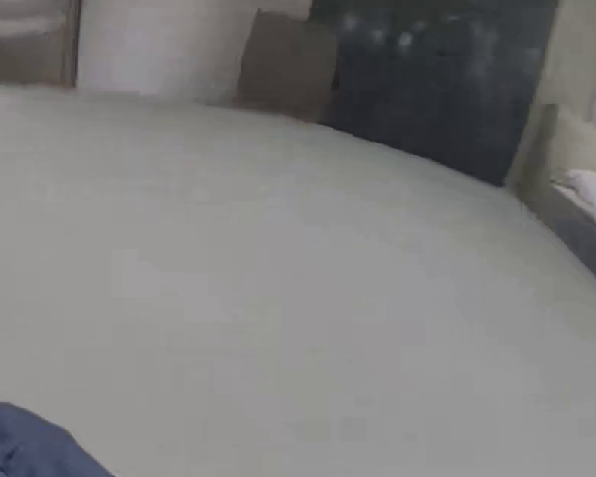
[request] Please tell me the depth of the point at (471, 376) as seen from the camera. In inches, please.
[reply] 12.7 inches.
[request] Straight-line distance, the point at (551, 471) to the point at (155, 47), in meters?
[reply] 2.667 meters.
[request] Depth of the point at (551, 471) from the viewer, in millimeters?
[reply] 254 millimeters.
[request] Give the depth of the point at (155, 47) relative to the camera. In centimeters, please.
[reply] 235.6 centimeters.
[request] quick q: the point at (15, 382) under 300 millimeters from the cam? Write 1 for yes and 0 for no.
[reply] 1
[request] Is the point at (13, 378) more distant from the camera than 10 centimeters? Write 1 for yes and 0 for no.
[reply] 1
